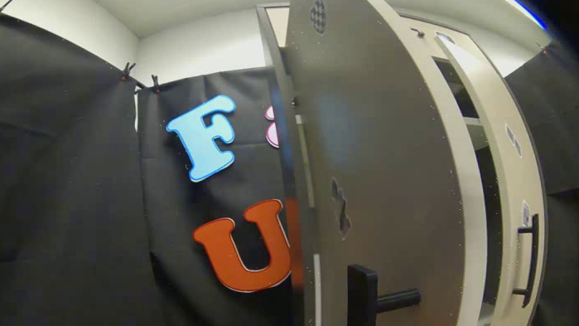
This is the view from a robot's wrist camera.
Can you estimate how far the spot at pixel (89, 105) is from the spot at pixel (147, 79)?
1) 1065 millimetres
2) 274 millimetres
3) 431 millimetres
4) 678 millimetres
3
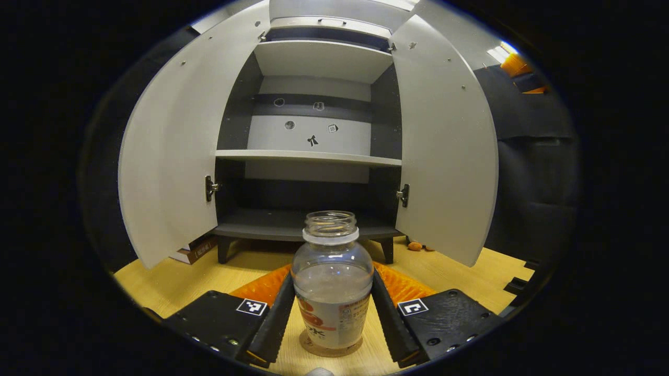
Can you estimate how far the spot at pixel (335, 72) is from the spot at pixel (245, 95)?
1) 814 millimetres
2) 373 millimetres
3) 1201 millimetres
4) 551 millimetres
2
